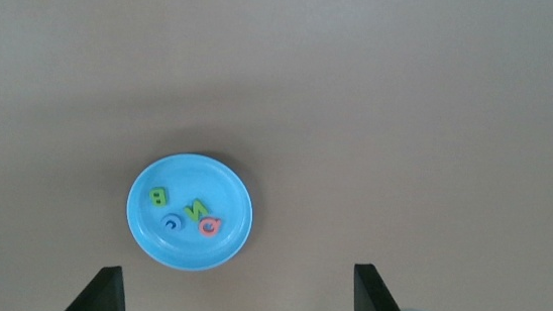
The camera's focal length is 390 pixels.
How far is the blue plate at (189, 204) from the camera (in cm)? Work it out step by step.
Actual size ≈ 19.6 cm
Edges: (127, 212), (251, 212)
Size in pixels = 251 - 127 = 124 px
Distance = focal length · actual size / size in pixels = 390 · 19.6 / 124 = 61.6 cm
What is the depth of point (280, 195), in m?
0.635
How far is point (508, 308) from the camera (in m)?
0.679
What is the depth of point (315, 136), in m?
0.613
